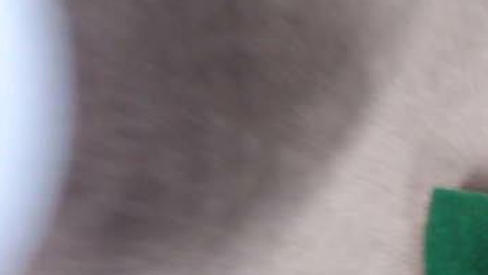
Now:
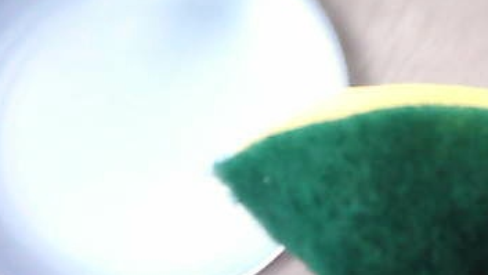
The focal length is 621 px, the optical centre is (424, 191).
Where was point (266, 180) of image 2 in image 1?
moved
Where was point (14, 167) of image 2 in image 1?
out of view
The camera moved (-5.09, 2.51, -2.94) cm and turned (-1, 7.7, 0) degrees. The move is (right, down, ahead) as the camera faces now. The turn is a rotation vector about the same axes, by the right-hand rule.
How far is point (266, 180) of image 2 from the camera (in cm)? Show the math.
Same point in image 1: it moved, so can't triangulate
Depth by eye ≈ 9.6 cm
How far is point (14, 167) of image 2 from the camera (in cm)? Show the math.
Same point in image 1: out of view, so can't triangulate
Depth by eye ≈ 31.0 cm
